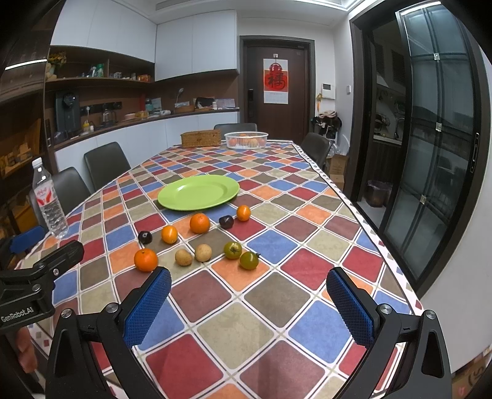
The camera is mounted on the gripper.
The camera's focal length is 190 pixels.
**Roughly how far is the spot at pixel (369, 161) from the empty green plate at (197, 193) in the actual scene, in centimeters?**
~203.6 cm.

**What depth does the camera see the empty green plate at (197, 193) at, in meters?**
~0.513 m.

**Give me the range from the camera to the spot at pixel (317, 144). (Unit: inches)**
~33.6 in.

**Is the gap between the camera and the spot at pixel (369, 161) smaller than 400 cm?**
Yes.

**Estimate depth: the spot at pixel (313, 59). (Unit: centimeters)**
~177.9 cm.

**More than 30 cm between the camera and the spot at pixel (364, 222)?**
Yes.

